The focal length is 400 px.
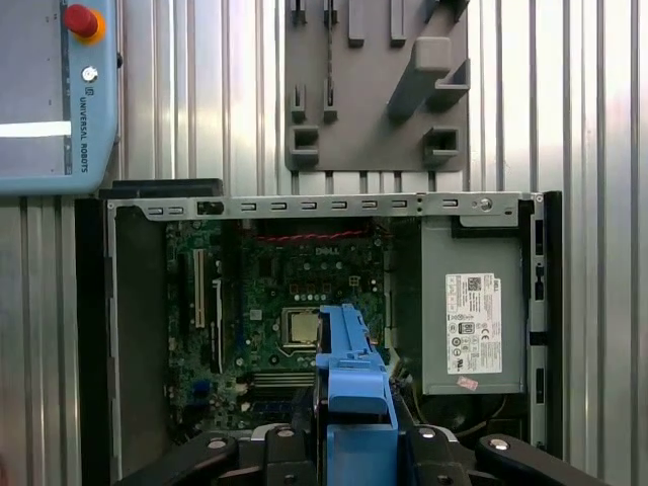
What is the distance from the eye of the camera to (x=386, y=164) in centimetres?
45.7

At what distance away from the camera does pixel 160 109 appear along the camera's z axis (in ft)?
1.508

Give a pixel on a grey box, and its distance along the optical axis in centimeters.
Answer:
(447, 252), 30.8 centimeters

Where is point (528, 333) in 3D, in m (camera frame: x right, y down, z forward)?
(0.156, 0.064, 0.302)

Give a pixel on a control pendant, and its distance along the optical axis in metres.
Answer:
[50, 111], 0.426 metres

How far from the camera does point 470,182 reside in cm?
46.3

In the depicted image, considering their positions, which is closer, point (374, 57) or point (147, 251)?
point (147, 251)

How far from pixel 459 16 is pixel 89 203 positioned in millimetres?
423

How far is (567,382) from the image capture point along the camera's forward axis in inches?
18.38

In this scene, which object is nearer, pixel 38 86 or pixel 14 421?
pixel 38 86

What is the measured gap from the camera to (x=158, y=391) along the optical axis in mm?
413

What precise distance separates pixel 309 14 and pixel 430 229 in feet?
0.999

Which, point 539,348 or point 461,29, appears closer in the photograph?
point 539,348

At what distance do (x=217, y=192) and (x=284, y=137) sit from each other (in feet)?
0.542

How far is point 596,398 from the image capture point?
46.7cm

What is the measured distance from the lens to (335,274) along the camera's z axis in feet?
1.472

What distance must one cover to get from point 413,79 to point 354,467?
1.032 ft

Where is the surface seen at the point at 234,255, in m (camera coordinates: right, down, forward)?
(-0.094, 0.007, 0.430)

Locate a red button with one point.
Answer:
(82, 20)

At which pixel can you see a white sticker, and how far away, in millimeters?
[474, 318], 308 millimeters

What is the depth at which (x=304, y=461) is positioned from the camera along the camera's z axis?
9.6cm
